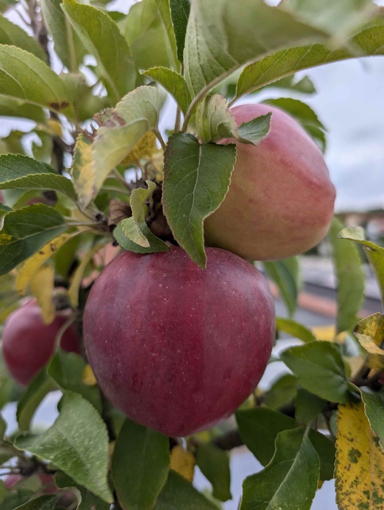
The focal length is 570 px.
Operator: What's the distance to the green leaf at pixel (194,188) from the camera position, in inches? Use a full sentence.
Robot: The distance from the camera to the green leaf at pixel (194,188) is 8.5 in.
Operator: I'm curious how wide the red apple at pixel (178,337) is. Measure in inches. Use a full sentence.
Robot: The width of the red apple at pixel (178,337) is 3.0 in.
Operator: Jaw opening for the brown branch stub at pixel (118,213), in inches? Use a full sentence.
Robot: From the image, the width of the brown branch stub at pixel (118,213) is estimated at 0.4 in.
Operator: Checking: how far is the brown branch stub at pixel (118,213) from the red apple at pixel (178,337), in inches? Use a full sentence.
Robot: The distance from the brown branch stub at pixel (118,213) to the red apple at pixel (178,337) is 2.9 in.
